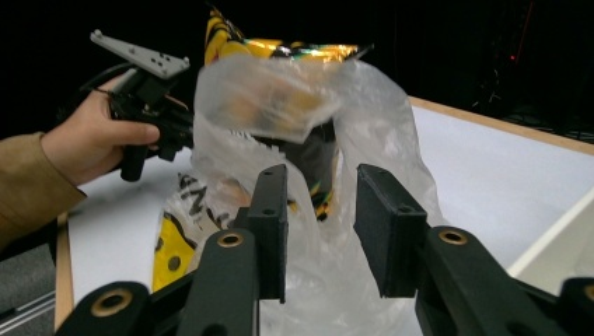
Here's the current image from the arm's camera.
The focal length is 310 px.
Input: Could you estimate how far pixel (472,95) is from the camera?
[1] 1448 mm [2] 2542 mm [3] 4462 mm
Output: 1
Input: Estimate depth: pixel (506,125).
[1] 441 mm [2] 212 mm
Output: 1
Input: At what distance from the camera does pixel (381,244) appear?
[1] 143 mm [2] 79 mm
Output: 2
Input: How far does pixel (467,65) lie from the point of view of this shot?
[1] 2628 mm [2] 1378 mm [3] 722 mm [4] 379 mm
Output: 2
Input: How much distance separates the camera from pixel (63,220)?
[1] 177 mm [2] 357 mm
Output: 2
